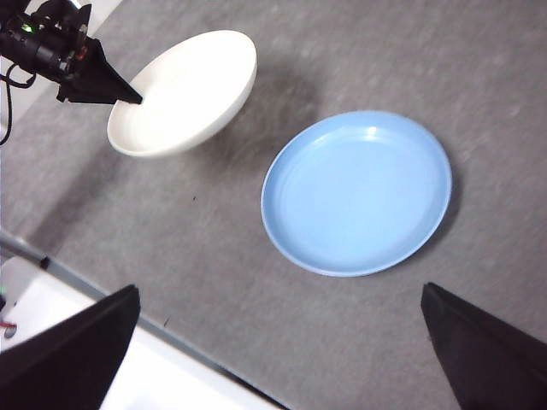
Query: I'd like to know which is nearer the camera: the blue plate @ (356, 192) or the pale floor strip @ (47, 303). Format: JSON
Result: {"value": "blue plate"}
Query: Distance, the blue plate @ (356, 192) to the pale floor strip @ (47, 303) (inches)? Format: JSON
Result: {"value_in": 16.3}
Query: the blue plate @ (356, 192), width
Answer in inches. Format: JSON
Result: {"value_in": 7.8}
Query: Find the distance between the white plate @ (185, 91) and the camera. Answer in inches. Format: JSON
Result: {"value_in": 18.8}
